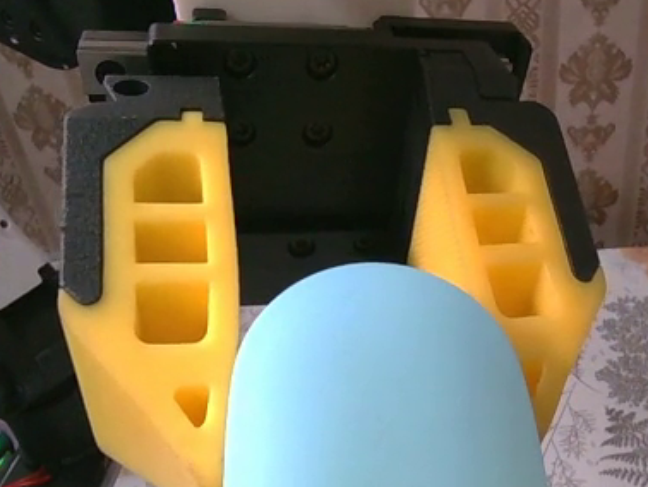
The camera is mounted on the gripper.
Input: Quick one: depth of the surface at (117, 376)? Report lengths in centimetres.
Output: Depth: 9.5 cm.
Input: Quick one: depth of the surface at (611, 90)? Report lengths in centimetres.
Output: Depth: 65.4 cm.
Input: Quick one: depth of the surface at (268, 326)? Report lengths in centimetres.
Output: Depth: 8.8 cm.
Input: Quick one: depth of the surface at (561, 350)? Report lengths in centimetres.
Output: Depth: 10.3 cm.
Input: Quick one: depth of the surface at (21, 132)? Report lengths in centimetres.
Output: Depth: 74.6 cm.
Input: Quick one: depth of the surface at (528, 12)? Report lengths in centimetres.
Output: Depth: 63.0 cm.
